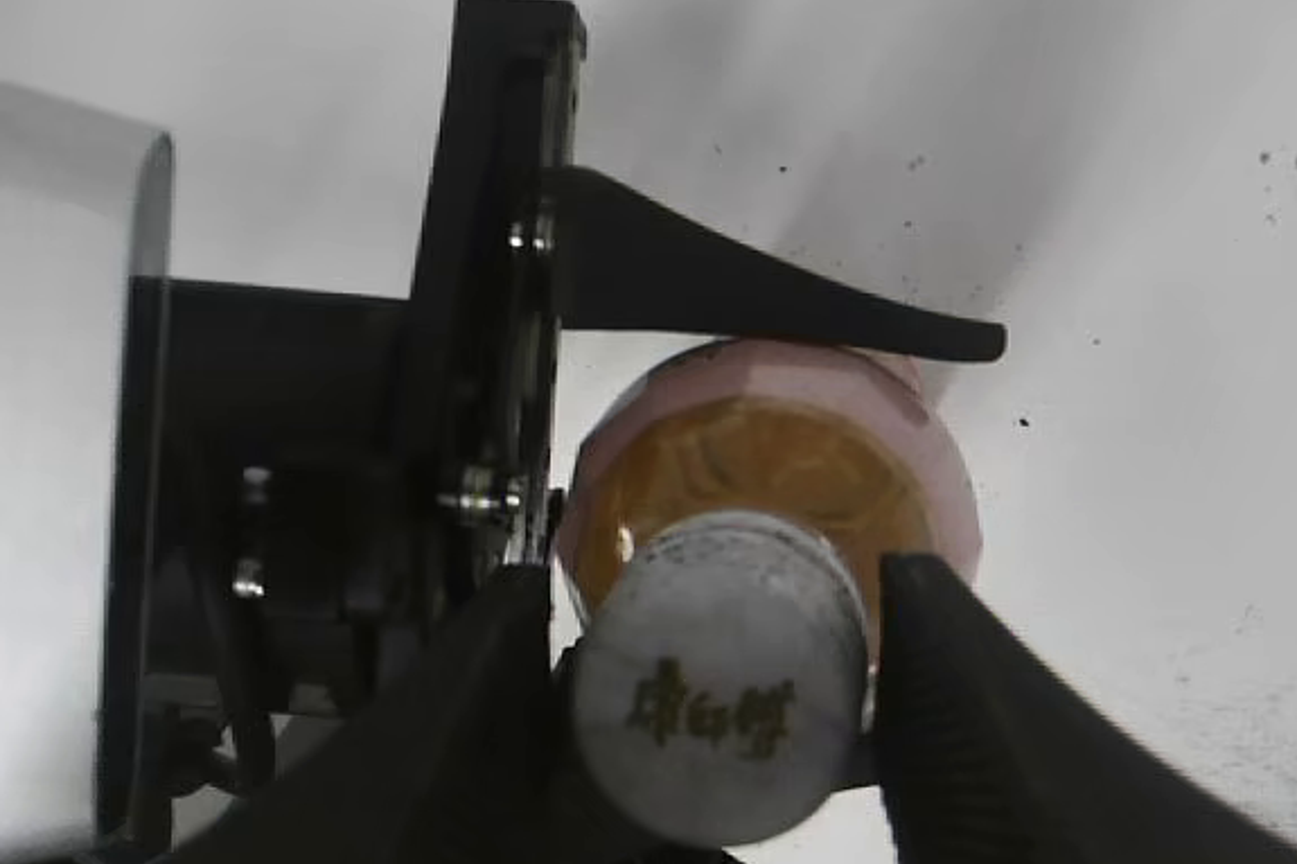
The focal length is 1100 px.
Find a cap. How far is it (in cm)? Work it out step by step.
Pixel: (716, 704)
Opposite edges: (718, 513), (718, 847)
Apparent size = 847 − 513 = 334 px
Real size ≈ 3.3 cm
Distance = focal length × real size / apparent size = 1100 × 3.3 / 334 = 10.9 cm
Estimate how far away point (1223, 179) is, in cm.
30.0
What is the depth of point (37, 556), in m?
0.095
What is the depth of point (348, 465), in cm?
14.2
